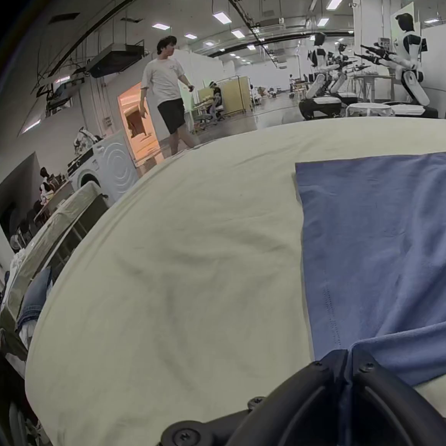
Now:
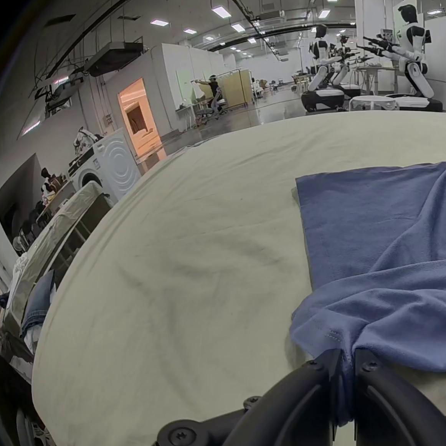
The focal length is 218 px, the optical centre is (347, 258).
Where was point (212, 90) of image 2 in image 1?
[210, 96]
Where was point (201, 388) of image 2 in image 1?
[196, 368]
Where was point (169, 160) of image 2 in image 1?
[169, 161]
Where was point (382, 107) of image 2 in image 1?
[378, 114]
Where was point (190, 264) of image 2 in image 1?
[191, 252]
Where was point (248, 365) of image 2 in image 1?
[245, 343]
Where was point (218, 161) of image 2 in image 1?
[218, 161]
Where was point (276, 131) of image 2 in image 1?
[275, 134]
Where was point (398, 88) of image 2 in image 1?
[394, 96]
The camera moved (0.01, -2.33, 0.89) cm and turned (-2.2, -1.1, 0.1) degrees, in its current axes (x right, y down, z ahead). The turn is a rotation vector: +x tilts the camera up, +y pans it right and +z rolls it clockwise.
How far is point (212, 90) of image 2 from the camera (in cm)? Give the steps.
Match in image 1: (210, 96)
Lens distortion: too large to triangulate
Depth ≈ 451.0 cm
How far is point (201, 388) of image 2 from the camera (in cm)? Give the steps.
Match in image 1: (196, 368)
Lens distortion: too large to triangulate
Depth ≈ 13.6 cm
